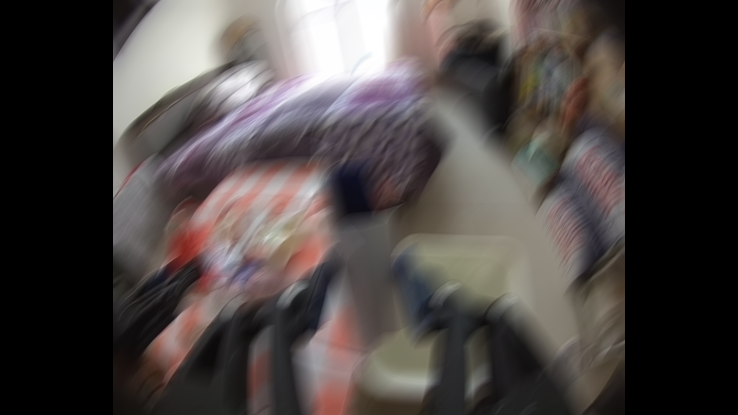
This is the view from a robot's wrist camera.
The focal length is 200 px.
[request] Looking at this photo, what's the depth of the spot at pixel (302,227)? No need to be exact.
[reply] 35 cm
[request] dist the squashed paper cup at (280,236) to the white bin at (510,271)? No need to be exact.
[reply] 39 cm
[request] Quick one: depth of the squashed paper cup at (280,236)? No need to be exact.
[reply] 31 cm
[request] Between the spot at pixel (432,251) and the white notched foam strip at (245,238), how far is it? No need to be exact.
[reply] 33 cm
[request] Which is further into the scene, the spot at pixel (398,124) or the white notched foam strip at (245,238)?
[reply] the spot at pixel (398,124)
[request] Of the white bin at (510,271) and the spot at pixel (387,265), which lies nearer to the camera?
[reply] the spot at pixel (387,265)
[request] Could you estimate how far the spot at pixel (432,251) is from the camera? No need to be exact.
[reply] 30 cm
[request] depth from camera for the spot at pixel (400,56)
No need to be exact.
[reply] 169 cm
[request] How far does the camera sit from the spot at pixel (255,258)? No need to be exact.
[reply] 32 cm
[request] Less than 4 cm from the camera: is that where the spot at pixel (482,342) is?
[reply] no
